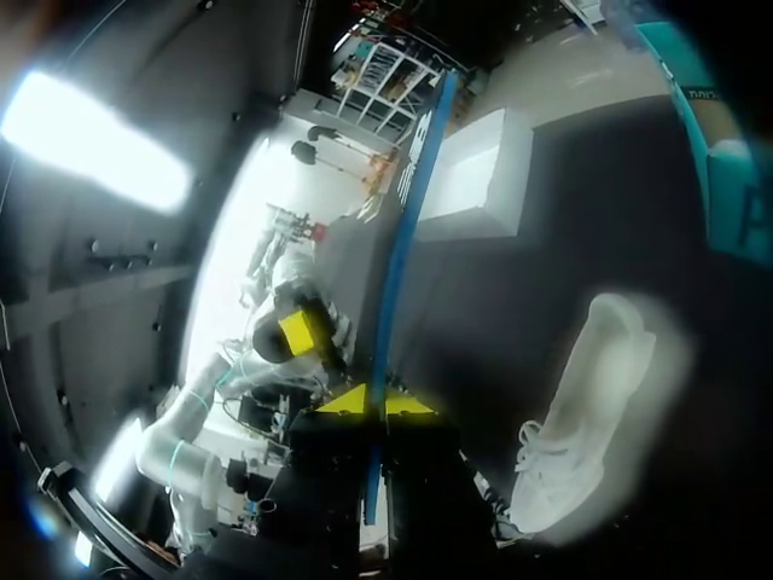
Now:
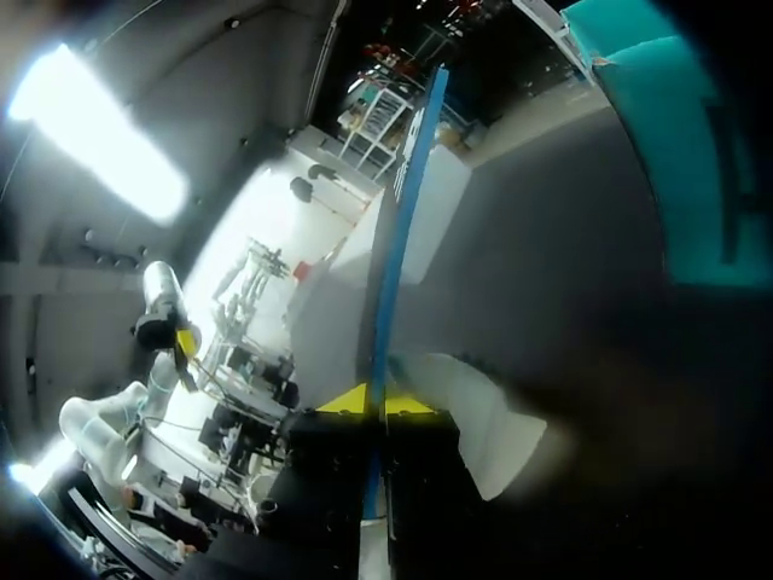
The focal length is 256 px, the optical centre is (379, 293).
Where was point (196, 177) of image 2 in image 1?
[194, 161]
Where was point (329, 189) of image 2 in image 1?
[332, 148]
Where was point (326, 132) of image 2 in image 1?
[320, 93]
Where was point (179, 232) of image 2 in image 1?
[187, 218]
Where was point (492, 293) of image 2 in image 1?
[595, 245]
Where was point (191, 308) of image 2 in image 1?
[211, 291]
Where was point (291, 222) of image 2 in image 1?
[299, 186]
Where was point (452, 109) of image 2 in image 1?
[452, 58]
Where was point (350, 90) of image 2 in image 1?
[338, 46]
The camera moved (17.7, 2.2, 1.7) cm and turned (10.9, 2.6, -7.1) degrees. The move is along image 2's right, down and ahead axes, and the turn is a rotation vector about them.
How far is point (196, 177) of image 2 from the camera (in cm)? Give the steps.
In image 1: (194, 161)
Lens distortion: too large to triangulate
Estimated depth ≈ 325.4 cm
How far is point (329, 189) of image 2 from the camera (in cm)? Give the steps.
In image 1: (332, 148)
Lens distortion: too large to triangulate
Estimated depth ≈ 468.4 cm
